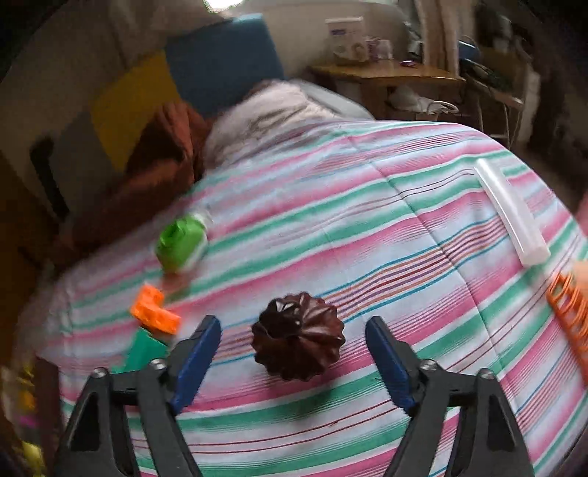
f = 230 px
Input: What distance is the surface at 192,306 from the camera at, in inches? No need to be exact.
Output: Estimated at 8 inches.
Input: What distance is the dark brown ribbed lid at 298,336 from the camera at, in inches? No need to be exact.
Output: Estimated at 5 inches.
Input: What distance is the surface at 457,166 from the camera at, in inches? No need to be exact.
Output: Estimated at 9 inches.
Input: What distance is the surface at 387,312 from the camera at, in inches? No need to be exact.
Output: Estimated at 6 inches.
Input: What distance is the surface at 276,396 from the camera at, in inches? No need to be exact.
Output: Estimated at 6 inches.
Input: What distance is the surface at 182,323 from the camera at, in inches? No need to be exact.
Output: Estimated at 8 inches.
